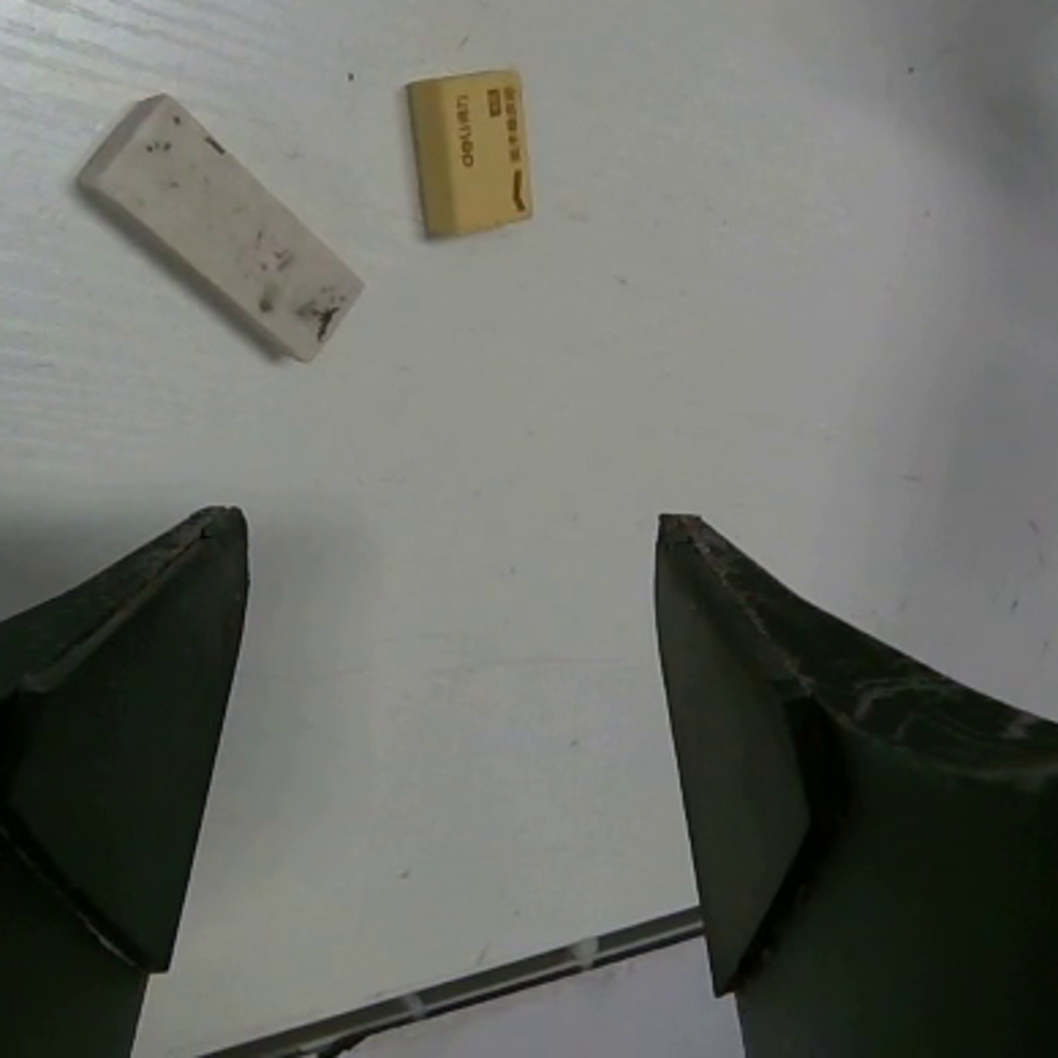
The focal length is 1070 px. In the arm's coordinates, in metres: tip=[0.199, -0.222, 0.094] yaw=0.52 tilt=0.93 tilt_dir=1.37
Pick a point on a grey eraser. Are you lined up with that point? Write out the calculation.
Grey eraser: at (221, 227)
Going straight down, the gripper lands at: (184, 426)
Error right in the image ≈ 0.004 m
Error up in the image ≈ 0.039 m
Image right, in the arm's axes = (cos(yaw), sin(yaw)) = (cos(0.52), sin(0.52)) = (0.868, 0.497)
Image up, in the arm's axes = (-sin(yaw), cos(yaw)) = (-0.497, 0.868)
Move = error right × image right + error up × image up = 0.004 × (0.868, 0.497) + 0.039 × (-0.497, 0.868) = (-0.016, 0.036) m
New position = tip + move = (0.199, -0.222) + (-0.016, 0.036) = (0.183, -0.186) m
Length of the move = √((-0.016)² + 0.036²) = 0.039 m
Lined up (within 0.02 m)? 0.039 ≥ 0.02, so no
